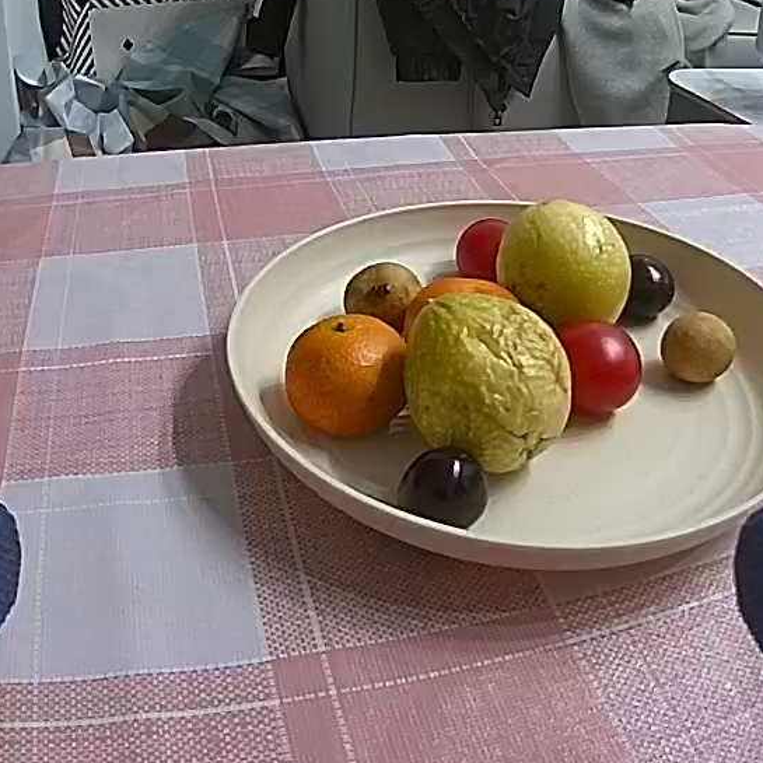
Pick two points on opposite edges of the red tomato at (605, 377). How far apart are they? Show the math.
Actual span ≈ 3.4 cm
Edge pixels: (595, 324), (613, 413)
Span in the image = √((613 − 595)² + (413 − 324)²) = 91 px
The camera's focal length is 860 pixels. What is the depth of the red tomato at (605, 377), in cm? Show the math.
Depth = focal length × actual span / span in the image = 860 × 3.4 / 91 = 32.1 cm
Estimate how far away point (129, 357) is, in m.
0.346
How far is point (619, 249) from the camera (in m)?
0.346
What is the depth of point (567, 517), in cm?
26.1
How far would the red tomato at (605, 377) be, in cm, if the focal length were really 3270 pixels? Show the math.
Depth = focal length × actual span / span in the image = 3270 × 3.4 / 91 = 122.2 cm
